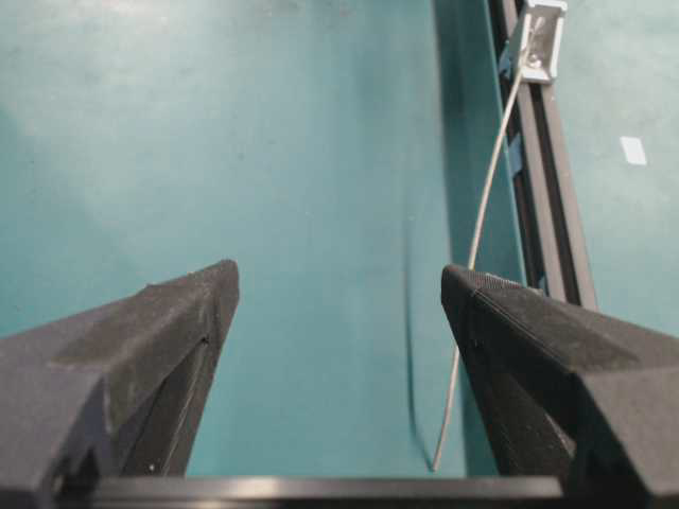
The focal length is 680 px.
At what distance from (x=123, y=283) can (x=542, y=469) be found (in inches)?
8.17

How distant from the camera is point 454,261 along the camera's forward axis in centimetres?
31.1

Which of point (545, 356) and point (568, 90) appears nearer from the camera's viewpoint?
point (545, 356)

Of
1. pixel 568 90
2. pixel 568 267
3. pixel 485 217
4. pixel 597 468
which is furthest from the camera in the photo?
pixel 568 90

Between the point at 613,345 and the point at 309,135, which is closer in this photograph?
the point at 613,345

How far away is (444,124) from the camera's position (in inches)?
13.99

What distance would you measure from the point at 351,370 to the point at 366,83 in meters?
0.165

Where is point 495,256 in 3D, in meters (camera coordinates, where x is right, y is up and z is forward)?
(0.078, -0.003, 0.315)

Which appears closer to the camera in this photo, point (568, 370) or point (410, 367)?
point (568, 370)

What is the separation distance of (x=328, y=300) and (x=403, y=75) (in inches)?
5.80

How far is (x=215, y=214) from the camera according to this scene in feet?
1.014

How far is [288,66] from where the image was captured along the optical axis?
36.4 centimetres

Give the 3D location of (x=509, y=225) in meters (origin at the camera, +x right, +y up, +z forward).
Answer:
(0.088, 0.012, 0.326)

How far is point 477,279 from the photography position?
14.7 cm

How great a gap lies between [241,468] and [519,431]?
0.149 m

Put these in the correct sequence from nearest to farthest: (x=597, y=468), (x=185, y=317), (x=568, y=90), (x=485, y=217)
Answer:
(x=597, y=468) → (x=185, y=317) → (x=485, y=217) → (x=568, y=90)

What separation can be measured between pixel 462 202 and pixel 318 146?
76mm

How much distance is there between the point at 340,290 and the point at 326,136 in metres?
0.088

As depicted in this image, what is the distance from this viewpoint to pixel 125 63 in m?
0.352

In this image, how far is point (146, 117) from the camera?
335 mm

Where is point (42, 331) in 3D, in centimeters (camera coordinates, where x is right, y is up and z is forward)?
(-4.5, -1.3, 10.7)

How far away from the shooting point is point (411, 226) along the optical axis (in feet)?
1.046

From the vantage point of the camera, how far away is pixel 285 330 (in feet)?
0.930
